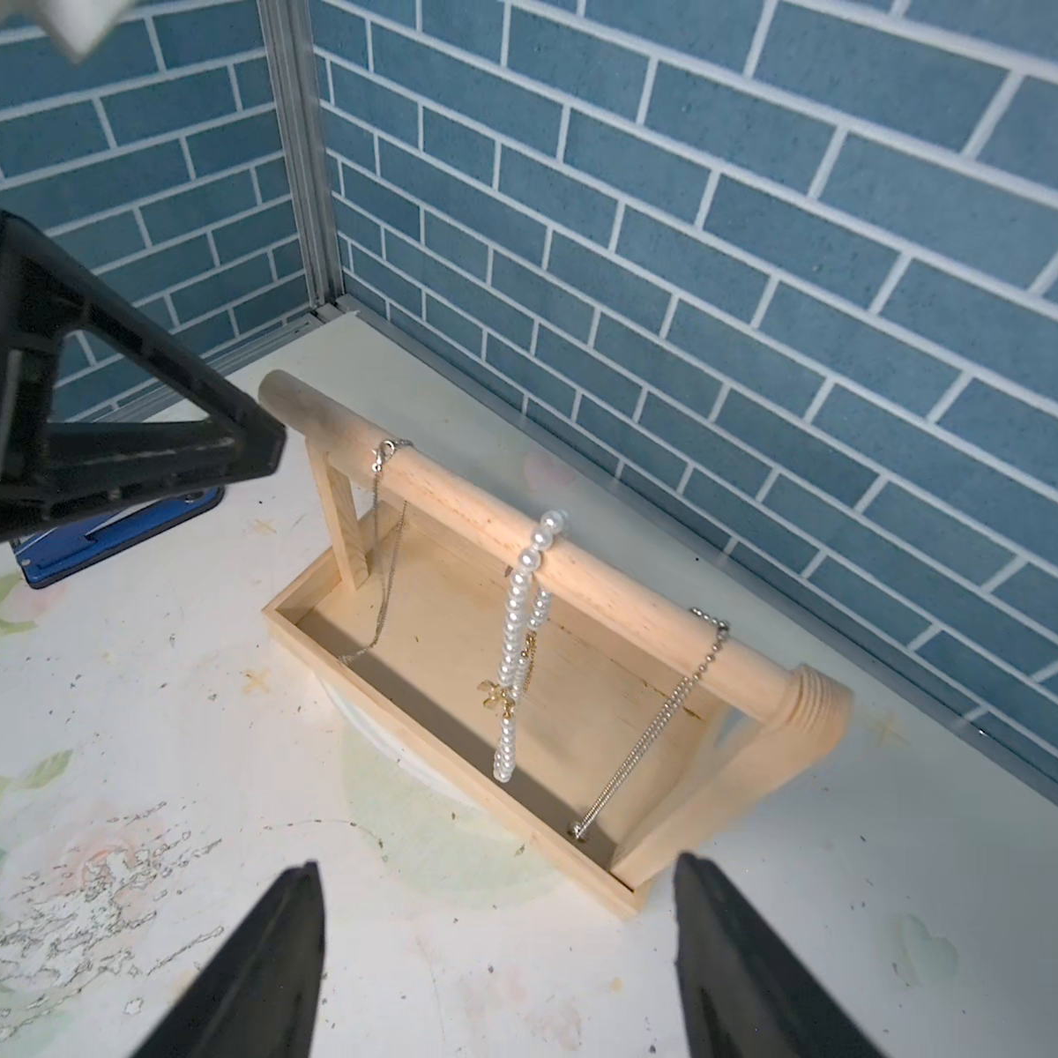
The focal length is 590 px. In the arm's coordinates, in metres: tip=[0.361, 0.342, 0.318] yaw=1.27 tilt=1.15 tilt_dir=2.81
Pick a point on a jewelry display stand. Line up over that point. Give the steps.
Jewelry display stand: at (764, 718)
Spot straight below the gripper: (445, 1015)
Offset right in the picture ≈ 0.092 m
Offset up in the picture ≈ 0.059 m
Picture right, in the arm's axes = (cos(yaw), sin(yaw)) = (cos(1.27), sin(1.27)) = (0.296, 0.955)
Picture up, in the arm's axes = (-sin(yaw), cos(yaw)) = (-0.955, 0.296)
Move = offset right · picture right + offset up · picture up = 0.092 · (0.296, 0.955) + 0.059 · (-0.955, 0.296) = (-0.029, 0.105) m
Goal = tip + move = (0.361, 0.342) + (-0.029, 0.105) = (0.332, 0.447) m
Length of the move = √((-0.029)² + 0.105²) = 0.109 m
Lined up before moving (within 0.02 m)? 0.109 ≥ 0.02, so no
